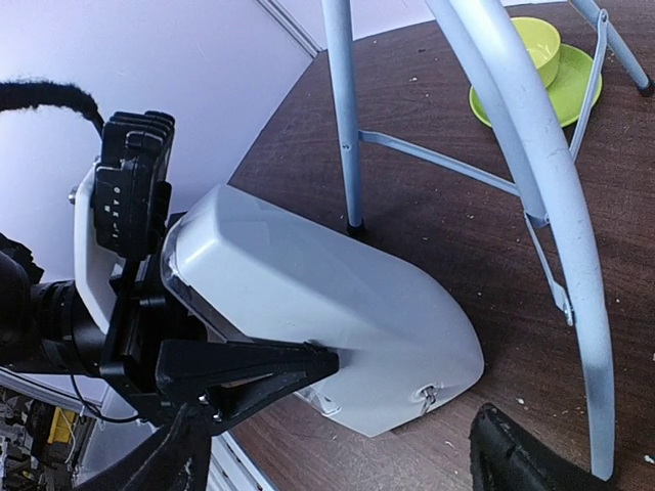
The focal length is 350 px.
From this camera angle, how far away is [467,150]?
337mm

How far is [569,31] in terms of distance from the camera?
0.311 m

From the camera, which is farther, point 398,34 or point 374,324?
point 398,34

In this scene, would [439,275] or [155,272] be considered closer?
[155,272]

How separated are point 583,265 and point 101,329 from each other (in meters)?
0.196

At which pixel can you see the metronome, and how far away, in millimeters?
[338, 297], 145 millimeters

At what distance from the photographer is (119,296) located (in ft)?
0.467

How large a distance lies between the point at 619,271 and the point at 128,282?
0.310 meters

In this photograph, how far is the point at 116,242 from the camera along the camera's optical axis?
0.373 ft

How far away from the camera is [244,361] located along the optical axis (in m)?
0.136

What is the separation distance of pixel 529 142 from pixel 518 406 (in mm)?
197

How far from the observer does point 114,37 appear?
0.502m

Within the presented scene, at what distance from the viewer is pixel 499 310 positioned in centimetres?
24.3

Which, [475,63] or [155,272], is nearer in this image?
[475,63]

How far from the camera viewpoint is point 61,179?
0.505m

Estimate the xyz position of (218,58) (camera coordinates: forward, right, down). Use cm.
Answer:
(65.7, -24.9, -40.1)

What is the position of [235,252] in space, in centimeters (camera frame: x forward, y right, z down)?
(12.1, -3.5, 0.3)

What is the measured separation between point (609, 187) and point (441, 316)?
19.1 centimetres
